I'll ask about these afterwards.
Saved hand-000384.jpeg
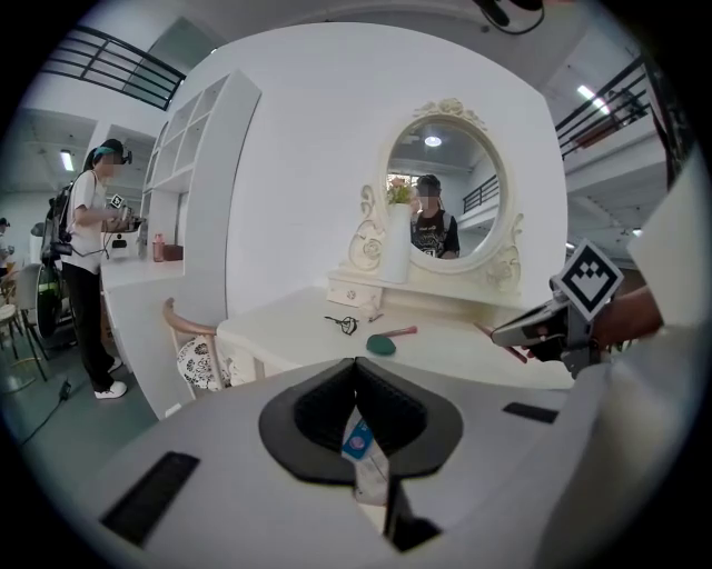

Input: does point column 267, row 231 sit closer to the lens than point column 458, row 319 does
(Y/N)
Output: N
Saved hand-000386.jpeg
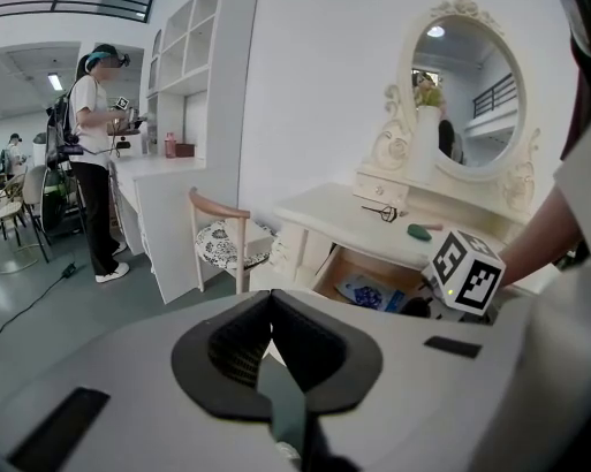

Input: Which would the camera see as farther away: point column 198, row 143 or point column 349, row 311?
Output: point column 198, row 143
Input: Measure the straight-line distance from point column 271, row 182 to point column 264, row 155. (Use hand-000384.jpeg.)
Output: 7.1 inches
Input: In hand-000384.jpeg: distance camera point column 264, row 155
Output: 26.1 inches
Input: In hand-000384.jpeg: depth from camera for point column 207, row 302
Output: 27.9 inches
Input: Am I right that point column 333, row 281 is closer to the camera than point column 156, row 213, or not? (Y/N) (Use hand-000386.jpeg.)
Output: Y
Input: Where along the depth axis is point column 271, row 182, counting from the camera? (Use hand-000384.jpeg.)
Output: 26.5 inches
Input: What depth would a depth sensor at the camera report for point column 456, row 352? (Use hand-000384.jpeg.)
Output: 11.7 inches
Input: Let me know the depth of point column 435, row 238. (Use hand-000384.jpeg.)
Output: 22.7 inches
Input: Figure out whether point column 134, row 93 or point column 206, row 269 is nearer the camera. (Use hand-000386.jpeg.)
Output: point column 206, row 269
